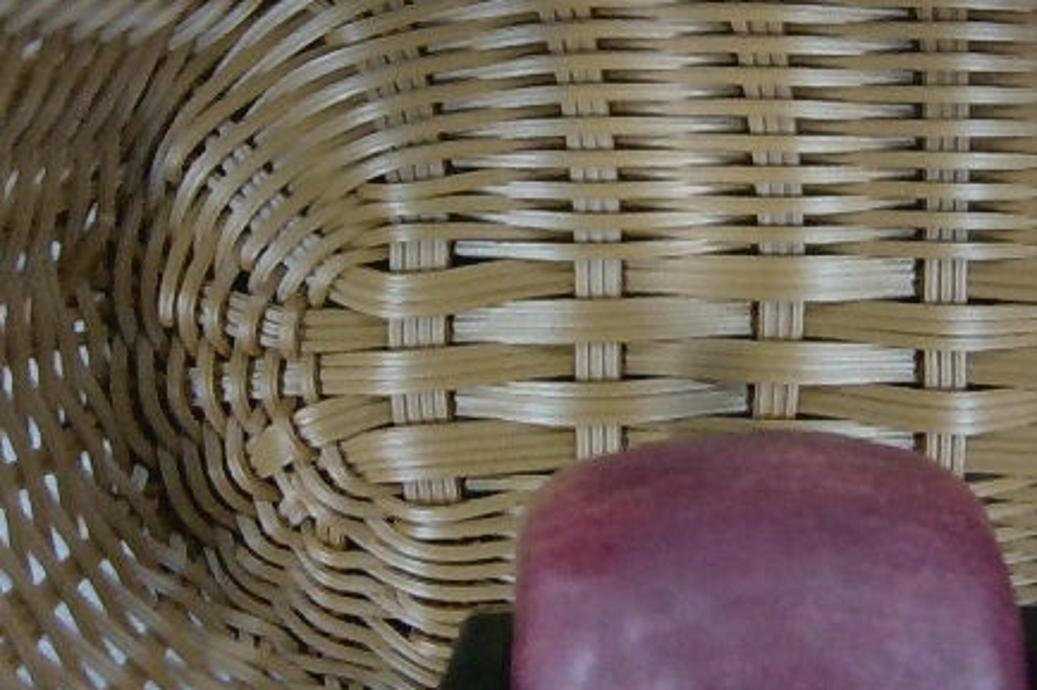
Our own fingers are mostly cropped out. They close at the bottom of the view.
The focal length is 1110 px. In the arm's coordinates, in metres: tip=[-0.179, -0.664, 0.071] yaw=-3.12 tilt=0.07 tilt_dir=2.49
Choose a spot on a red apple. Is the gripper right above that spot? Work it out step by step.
Red apple: pixel (768, 624)
Going straight down, the gripper lands at: (755, 659)
Gap right in the picture ≈ -0.002 m
Gap up in the picture ≈ 0.019 m
Picture right, in the arm's axes = (cos(yaw), sin(yaw)) = (cos(-3.12), sin(-3.12)) = (-1.000, -0.022)
Picture up, in the arm's axes = (-sin(yaw), cos(yaw)) = (0.022, -1.000)
Move = gap right × picture right + gap up × picture up = -0.002 × (-1.000, -0.022) + 0.019 × (0.022, -1.000) = (0.002, -0.019) m
New position = tip + move = (-0.179, -0.664) + (0.002, -0.019) = (-0.177, -0.683) m
Length of the move = √(0.002² + (-0.019)²) = 0.019 m
Lined up (within 0.02 m)? 0.019 < 0.02, so yes
